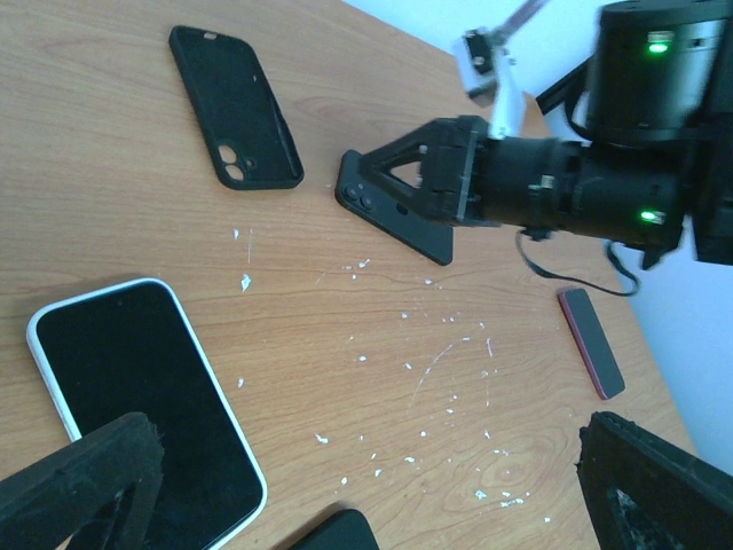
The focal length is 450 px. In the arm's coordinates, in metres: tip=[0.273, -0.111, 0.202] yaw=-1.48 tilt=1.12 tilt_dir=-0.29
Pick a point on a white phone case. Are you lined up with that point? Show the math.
White phone case: at (31, 335)
Where the gripper would land, going straight down: (139, 502)
Offset right in the picture ≈ -0.072 m
Offset up in the picture ≈ 0.069 m
Picture right, in the arm's axes = (cos(yaw), sin(yaw)) = (cos(-1.48), sin(-1.48)) = (0.091, -0.996)
Picture up, in the arm's axes = (-sin(yaw), cos(yaw)) = (0.996, 0.091)
Move = offset right · picture right + offset up · picture up = -0.072 · (0.091, -0.996) + 0.069 · (0.996, 0.091) = (0.062, 0.078) m
Goal = tip + move = (0.273, -0.111) + (0.062, 0.078) = (0.335, -0.033) m
Distance to move = √(0.062² + 0.078²) = 0.100 m
Lined up (within 0.02 m)? 0.100 ≥ 0.02, so no
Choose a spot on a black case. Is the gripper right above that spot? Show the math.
Black case: at (227, 86)
Where the gripper would land, going straight down: (139, 502)
Offset right in the picture ≈ -0.014 m (as if seen from straight overhead; perspective puts the point's pixel right of the landing spot)
Offset up in the picture ≈ 0.309 m
Picture right, in the arm's axes = (cos(yaw), sin(yaw)) = (cos(-1.48), sin(-1.48)) = (0.091, -0.996)
Picture up, in the arm's axes = (-sin(yaw), cos(yaw)) = (0.996, 0.091)
Move = offset right · picture right + offset up · picture up = -0.014 · (0.091, -0.996) + 0.309 · (0.996, 0.091) = (0.306, 0.042) m
Goal = tip + move = (0.273, -0.111) + (0.306, 0.042) = (0.579, -0.069) m
Distance to move = √(0.306² + 0.042²) = 0.309 m
Lined up (within 0.02 m)? 0.309 ≥ 0.02, so no
